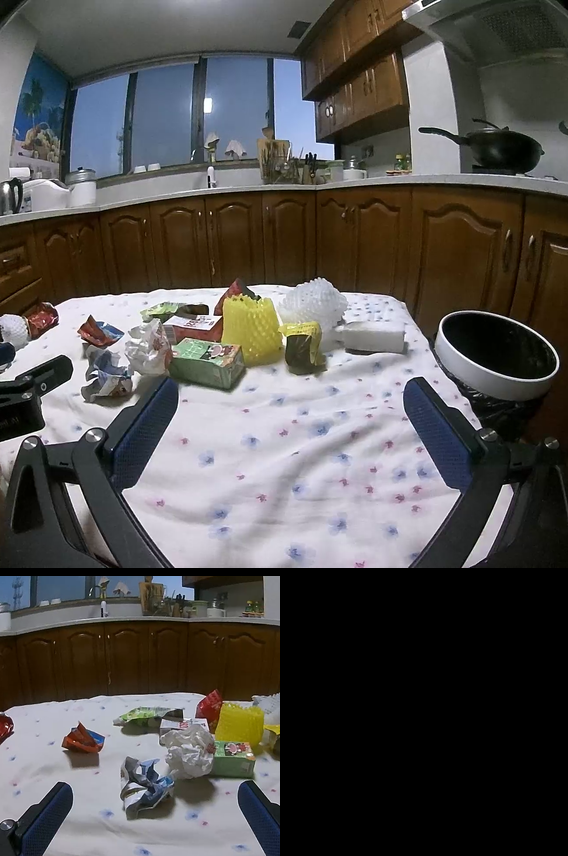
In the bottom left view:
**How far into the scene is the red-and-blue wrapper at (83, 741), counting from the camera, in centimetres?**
Estimated at 30.5 centimetres.

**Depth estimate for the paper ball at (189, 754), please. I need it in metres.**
0.211 metres, roughly.

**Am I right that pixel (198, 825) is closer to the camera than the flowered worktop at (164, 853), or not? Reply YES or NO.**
NO

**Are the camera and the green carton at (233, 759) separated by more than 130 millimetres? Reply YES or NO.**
YES

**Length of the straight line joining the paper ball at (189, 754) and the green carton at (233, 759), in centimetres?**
Roughly 8.0 centimetres.

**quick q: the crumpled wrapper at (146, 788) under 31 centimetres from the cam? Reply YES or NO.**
YES

